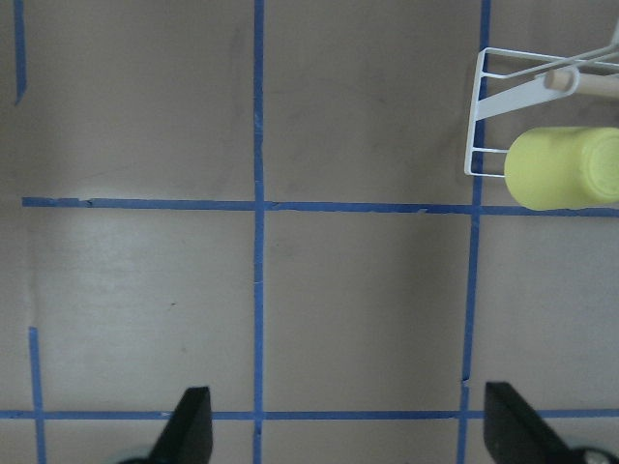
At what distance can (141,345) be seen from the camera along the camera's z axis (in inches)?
19.62

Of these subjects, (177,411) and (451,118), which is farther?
(451,118)

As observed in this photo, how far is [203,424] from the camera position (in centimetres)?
13.6

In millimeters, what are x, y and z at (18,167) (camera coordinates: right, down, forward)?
(-307, -68, 471)

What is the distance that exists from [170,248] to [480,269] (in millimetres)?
342

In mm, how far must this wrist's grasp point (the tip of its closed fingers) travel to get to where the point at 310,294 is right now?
339

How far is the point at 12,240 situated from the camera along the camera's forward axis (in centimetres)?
47.9

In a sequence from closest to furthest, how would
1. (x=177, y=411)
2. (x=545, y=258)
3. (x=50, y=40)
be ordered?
(x=177, y=411) < (x=50, y=40) < (x=545, y=258)

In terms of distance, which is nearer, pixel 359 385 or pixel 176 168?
pixel 176 168

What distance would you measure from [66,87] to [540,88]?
1.462 feet

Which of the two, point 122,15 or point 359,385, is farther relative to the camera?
point 359,385

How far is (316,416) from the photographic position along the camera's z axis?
0.515m

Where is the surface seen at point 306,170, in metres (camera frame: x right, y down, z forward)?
(-0.006, -0.066, 0.483)

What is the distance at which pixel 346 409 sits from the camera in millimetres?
516

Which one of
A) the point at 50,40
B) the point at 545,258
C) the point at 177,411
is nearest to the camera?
the point at 177,411

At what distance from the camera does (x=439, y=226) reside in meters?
0.496

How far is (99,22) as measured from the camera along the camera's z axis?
1.499 ft

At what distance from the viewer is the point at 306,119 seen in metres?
0.477

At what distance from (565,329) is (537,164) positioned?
24.1 cm

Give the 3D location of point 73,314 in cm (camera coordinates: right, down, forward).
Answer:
(-26.0, 9.0, 49.2)

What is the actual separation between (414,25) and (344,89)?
0.098 m

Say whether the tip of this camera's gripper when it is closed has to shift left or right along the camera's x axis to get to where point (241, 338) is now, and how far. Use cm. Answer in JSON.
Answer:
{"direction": "left", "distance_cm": 9.0}

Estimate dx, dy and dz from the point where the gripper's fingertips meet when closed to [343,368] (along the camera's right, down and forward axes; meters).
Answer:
(0.025, 0.098, 0.351)

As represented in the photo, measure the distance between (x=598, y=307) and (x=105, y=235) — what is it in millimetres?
557

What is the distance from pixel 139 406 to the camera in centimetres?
50.7

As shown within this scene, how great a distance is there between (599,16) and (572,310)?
0.322m

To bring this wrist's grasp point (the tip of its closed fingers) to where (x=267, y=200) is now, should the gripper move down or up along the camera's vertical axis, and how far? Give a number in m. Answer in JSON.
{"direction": "up", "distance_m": 0.092}
